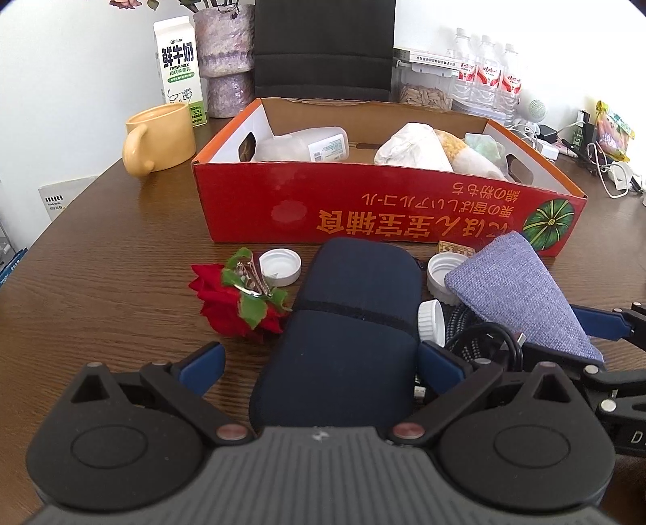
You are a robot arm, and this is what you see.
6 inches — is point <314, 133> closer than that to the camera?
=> No.
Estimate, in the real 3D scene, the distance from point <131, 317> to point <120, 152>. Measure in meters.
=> About 0.776 meters.
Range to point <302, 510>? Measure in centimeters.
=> About 3.8 centimeters.
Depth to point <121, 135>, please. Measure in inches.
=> About 25.6 inches.
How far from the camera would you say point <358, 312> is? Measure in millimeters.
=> About 151 millimeters.
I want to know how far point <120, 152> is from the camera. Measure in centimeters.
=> About 68.7 centimeters.
